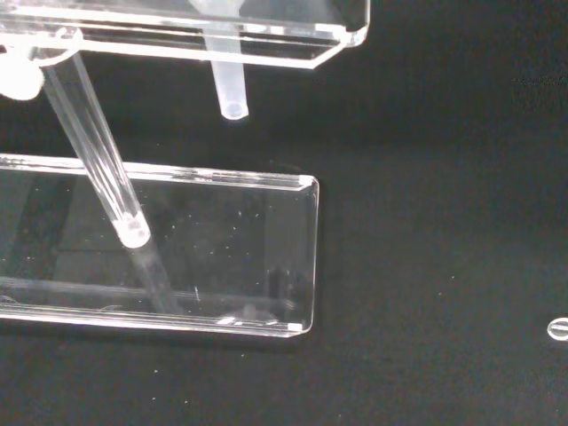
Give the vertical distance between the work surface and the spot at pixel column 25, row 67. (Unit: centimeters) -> 15.7 cm.
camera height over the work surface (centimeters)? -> 26.9 cm.
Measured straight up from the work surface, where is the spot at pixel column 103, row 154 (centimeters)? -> 8.5 cm.
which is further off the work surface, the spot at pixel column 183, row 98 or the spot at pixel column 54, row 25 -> The spot at pixel column 54, row 25.
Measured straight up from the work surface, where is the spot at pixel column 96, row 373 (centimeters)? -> 0.0 cm.
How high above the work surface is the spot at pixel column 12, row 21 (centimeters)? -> 18.1 cm.
